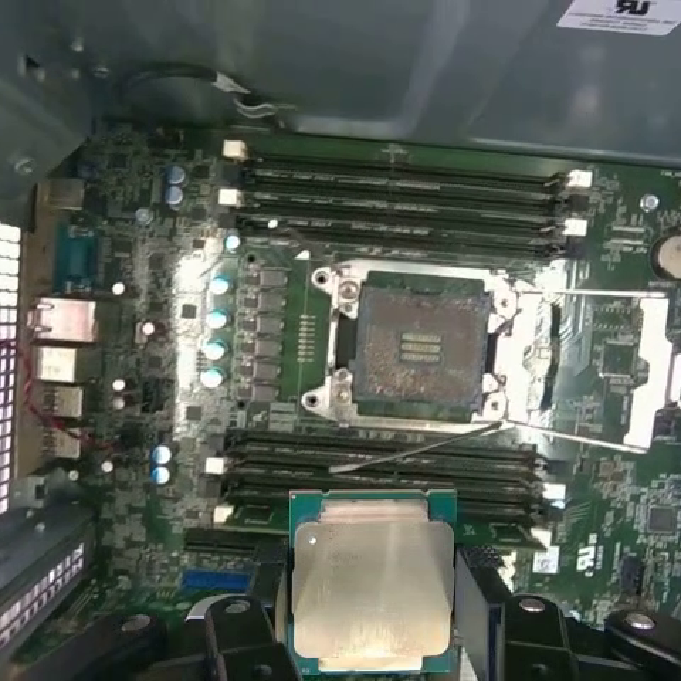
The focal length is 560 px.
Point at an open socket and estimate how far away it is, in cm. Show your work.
Location: (419, 345)
Endpoints: (489, 422), (502, 271)
Size in the image = sqrt((502 - 489)**2 + (422 - 271)**2) = 152 px
True size ~ 7.0 cm
Distance from the camera = focal length * true size / size in the image = 560 * 7.0 / 152 = 25.8 cm
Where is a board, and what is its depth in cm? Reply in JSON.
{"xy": [144, 256], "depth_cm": 25.6}
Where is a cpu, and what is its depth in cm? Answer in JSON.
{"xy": [372, 579], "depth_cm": 14.4}
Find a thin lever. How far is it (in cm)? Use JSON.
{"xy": [414, 451], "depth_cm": 25.9}
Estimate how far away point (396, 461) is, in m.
0.26
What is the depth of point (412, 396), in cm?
25.8
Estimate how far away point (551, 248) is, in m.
0.25
